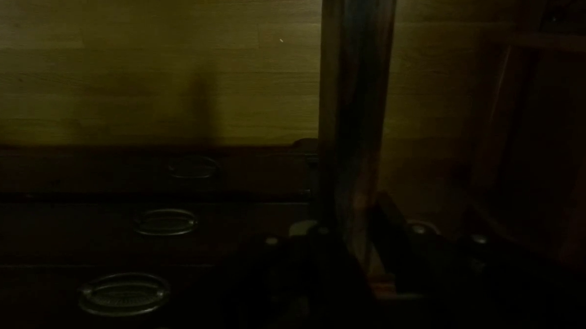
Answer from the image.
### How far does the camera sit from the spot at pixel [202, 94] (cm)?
92

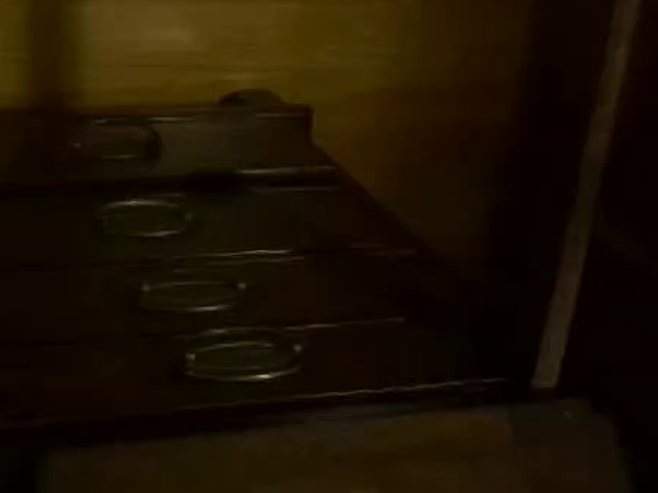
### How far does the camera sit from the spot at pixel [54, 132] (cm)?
122

